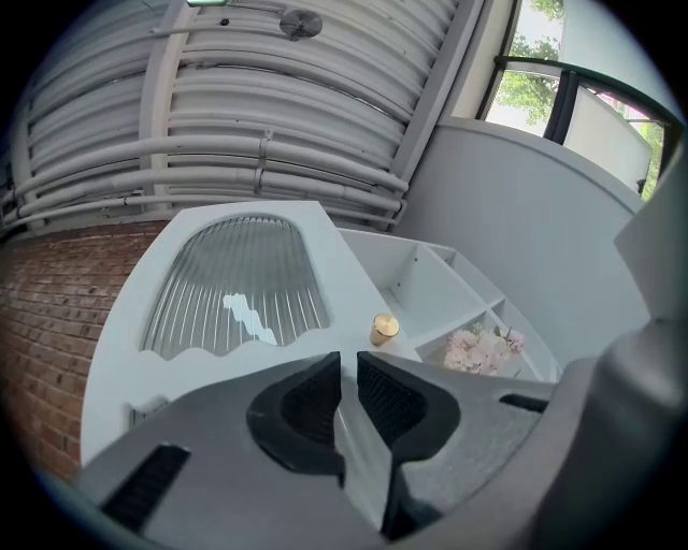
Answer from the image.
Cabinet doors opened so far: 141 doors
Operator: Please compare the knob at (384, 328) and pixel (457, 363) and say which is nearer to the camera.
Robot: The knob at (384, 328)
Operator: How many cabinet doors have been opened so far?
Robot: 141 doors
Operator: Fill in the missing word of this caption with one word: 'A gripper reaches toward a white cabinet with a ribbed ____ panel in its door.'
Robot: Glass
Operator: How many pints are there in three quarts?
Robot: 6 pints
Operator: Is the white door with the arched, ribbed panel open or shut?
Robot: Open
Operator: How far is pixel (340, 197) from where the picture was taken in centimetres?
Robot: 96.2 cm
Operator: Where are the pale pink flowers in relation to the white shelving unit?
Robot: The pale pink flowers are in one of the compartments of the white shelving unit.
